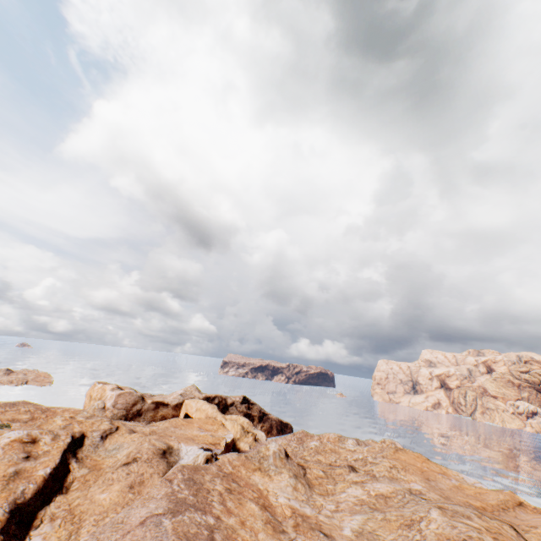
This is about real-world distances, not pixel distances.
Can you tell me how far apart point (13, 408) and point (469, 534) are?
2536 inches

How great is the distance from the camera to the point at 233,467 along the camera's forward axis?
26.7 m

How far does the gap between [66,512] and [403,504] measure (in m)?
27.1

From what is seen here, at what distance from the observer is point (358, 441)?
52750mm

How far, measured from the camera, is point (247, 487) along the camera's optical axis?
78.0ft

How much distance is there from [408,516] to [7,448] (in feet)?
116

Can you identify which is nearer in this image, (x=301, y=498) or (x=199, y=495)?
(x=199, y=495)

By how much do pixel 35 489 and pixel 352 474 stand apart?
95.7ft

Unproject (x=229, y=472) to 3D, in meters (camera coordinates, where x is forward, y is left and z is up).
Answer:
(25.50, 3.86, -19.01)

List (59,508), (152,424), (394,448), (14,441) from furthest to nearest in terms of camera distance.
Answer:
(152,424) > (394,448) > (14,441) > (59,508)

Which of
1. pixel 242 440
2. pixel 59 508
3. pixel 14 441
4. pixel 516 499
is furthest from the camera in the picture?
pixel 242 440

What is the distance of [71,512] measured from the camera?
68.1ft

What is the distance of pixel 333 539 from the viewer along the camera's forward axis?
19234 mm

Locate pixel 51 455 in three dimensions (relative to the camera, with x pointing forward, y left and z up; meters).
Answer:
(25.42, 20.62, -17.36)

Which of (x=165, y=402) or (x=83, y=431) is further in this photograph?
(x=165, y=402)

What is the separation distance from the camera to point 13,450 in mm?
24938

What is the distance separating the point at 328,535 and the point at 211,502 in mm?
8788

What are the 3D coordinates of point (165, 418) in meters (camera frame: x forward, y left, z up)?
(56.78, 22.09, -31.14)

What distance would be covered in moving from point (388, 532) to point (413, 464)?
15.6m

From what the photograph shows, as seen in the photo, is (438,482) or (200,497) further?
(438,482)

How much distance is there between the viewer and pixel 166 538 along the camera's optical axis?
590 inches

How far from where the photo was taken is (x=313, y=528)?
20.1 meters

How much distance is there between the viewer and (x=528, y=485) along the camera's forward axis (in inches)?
2498
